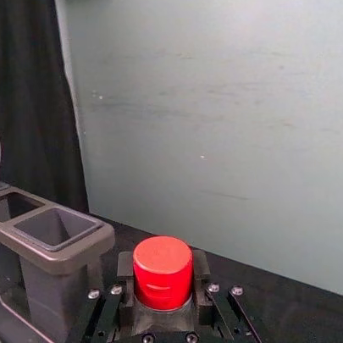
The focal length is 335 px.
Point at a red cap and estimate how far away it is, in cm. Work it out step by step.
Location: (163, 273)
Edges: (163, 236), (163, 310)
Apparent size = 310 − 236 = 74 px
Real size ≈ 3.0 cm
Distance = focal length × real size ÷ apparent size = 335 × 3.0 ÷ 74 = 13.6 cm
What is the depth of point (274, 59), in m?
0.66
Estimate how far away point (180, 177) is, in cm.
87.1
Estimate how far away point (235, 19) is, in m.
0.68
